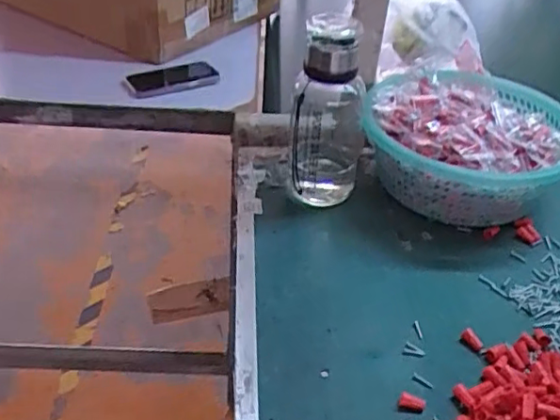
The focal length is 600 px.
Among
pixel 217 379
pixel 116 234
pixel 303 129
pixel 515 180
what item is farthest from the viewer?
pixel 116 234

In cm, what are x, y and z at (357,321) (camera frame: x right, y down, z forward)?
(7.9, 11.4, 60.7)

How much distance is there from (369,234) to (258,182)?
0.579ft

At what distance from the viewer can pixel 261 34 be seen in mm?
1363

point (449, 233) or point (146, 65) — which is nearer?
point (449, 233)

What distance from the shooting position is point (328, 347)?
576mm

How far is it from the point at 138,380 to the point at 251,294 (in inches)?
32.10

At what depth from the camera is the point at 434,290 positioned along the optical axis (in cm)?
64.2

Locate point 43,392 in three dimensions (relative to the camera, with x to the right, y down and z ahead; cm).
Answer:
(-52.0, 40.1, 132.8)

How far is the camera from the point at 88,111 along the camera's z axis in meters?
0.900

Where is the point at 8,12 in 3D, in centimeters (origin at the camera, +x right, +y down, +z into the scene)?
(-57.1, -41.4, 126.7)

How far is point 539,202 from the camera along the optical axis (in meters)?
0.759

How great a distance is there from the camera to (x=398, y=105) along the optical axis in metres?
0.796

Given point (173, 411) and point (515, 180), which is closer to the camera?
point (515, 180)

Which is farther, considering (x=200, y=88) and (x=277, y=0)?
(x=277, y=0)

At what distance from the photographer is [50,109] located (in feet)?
3.053

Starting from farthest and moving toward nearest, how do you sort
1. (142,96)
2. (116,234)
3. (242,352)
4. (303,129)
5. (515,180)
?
(116,234), (142,96), (303,129), (515,180), (242,352)

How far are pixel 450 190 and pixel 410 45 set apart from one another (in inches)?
16.18

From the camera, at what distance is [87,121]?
36.55 inches

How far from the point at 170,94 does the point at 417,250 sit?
52.1cm

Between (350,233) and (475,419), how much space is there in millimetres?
275

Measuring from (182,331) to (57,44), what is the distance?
0.752m

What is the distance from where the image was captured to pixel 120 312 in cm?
155.9
